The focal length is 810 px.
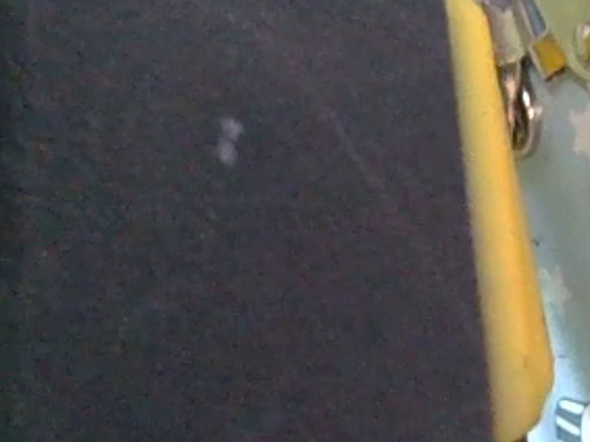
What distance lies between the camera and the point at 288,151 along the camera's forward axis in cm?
4.8

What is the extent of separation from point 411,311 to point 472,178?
13 millimetres

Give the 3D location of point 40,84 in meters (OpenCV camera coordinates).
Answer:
(-0.012, -0.006, 0.041)

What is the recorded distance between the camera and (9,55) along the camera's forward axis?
4.1 cm

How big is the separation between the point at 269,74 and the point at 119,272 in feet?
0.050

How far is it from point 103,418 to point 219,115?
0.057 feet

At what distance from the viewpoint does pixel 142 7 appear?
0.149ft

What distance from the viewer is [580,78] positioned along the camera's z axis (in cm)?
8.2

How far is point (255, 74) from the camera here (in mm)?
48

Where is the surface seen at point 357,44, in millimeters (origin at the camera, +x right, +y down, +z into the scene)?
(4, -12, 54)

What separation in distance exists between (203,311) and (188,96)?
0.038ft

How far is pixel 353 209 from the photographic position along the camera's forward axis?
0.162 ft

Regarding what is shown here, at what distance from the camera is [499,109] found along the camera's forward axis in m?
0.062

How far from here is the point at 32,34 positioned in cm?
4.2

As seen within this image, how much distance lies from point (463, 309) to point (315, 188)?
0.043ft

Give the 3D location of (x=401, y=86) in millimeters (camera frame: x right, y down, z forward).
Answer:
(7, -9, 55)

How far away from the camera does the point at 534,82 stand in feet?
0.292
